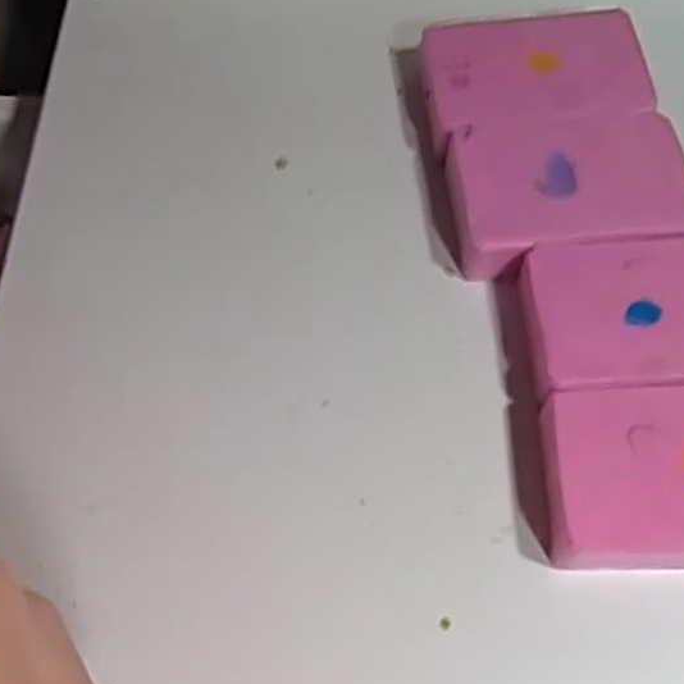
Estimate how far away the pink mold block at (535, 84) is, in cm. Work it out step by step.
Edge pixels: (423, 93), (640, 46)
True size ≈ 7.1 cm
Size in pixels = √((640 − 423)² + (93 − 46)²) = 222 px
Focal length ≈ 840 px
Distance = focal length × true size ÷ size in pixels = 840 × 7.1 ÷ 222 = 26.9 cm
